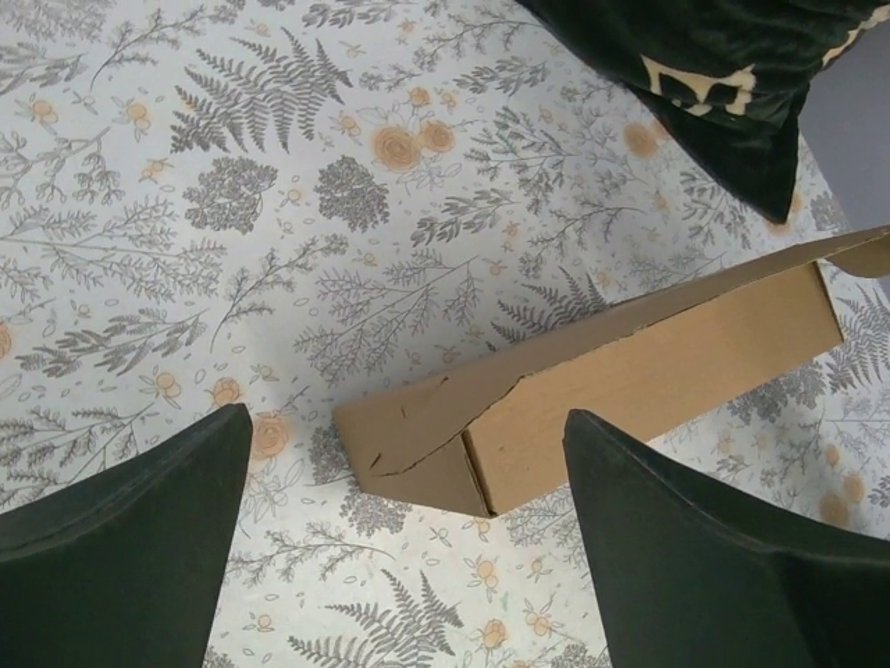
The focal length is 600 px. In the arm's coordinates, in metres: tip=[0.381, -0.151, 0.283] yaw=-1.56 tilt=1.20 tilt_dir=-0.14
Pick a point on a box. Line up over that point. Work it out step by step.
Box: pixel (454, 437)
Spot straight below the gripper: (268, 483)
Offset right in the picture: about 0.053 m
Offset up in the picture: about 0.009 m
Picture right, in the arm's axes = (cos(yaw), sin(yaw)) = (cos(-1.56), sin(-1.56)) = (0.011, -1.000)
Picture up, in the arm's axes = (-sin(yaw), cos(yaw)) = (1.000, 0.011)
Move = offset right * picture right + offset up * picture up = 0.053 * (0.011, -1.000) + 0.009 * (1.000, 0.011) = (0.010, -0.053) m
Target = tip + move = (0.381, -0.151) + (0.010, -0.053) = (0.391, -0.204) m
Distance to move = sqrt(0.010^2 + (-0.053)^2) = 0.054 m
Lined up to begin with (within 0.02 m)? 0.054 >= 0.02, so no
